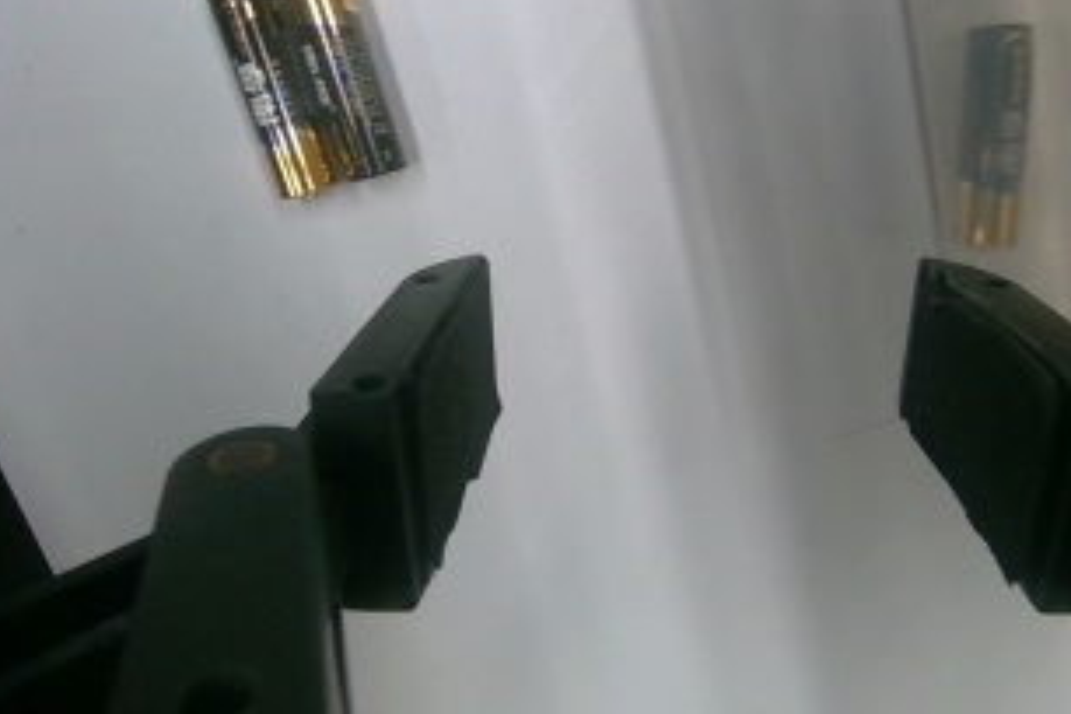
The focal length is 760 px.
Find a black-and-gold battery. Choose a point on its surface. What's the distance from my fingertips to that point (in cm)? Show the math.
Where the fingertips would meet: at (699, 338), depth ≈ 11.2 cm
Black-and-gold battery: at (355, 120), depth ≈ 17.2 cm
Forward = object depth - fingertip depth = 17.2 - 11.2 = 6.0 cm
Right of the fingertips ≈ -7.3 cm
Down from the fingertips ≈ -4.6 cm
Straight-line distance = √(forward² + right² + down²) = √(6.0² + (-7.3)² + (-4.6)²) = 10.5 cm
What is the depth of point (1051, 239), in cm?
21.1
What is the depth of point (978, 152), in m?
0.204
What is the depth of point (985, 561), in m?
0.232
